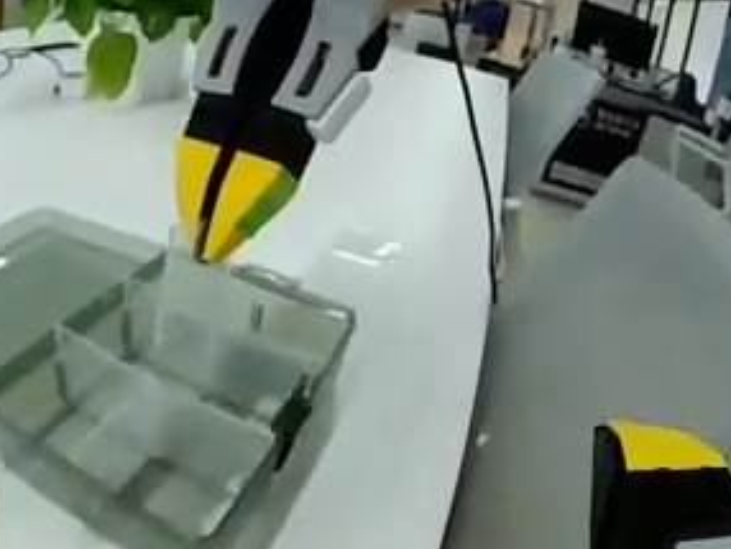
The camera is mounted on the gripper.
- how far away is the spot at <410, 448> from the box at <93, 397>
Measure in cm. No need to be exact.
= 16
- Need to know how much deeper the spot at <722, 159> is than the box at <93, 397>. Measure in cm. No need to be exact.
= 187
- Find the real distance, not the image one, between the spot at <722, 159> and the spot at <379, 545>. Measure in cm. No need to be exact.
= 259
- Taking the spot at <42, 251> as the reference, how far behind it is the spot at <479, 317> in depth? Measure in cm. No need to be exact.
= 10
